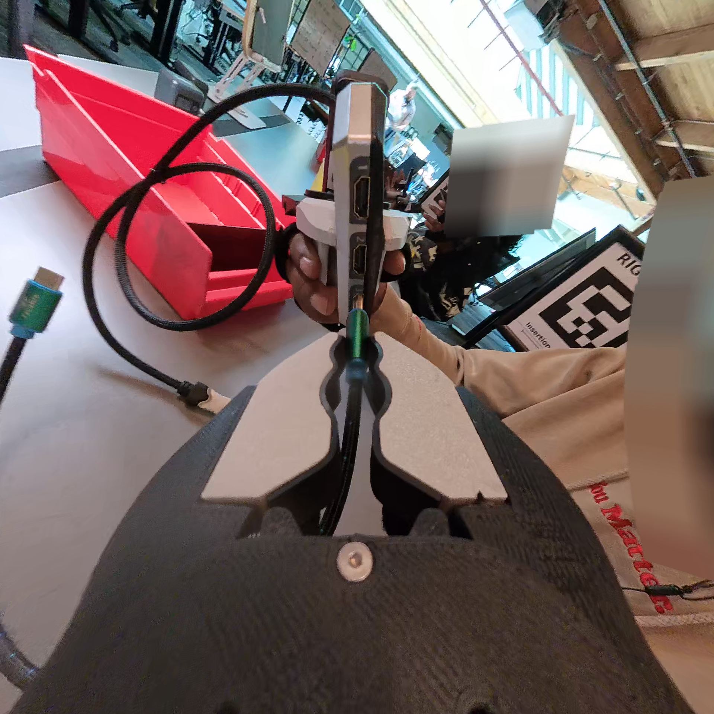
What distance is the surface at (x=224, y=338) from the camera at in inches?

14.1

What distance is the surface at (x=22, y=453) from the camera at in inches?

7.6

What distance is the surface at (x=270, y=47) from the camera at in inches?

34.0

What distance is the surface at (x=495, y=270) from the camera at in inches?

44.3

What distance is the surface at (x=282, y=74) from the camera at in inches?

166.2

What distance is the surface at (x=610, y=127) from the camera at in inches?

160.1

Let me know the depth of the surface at (x=514, y=43). (in inches)

169.5

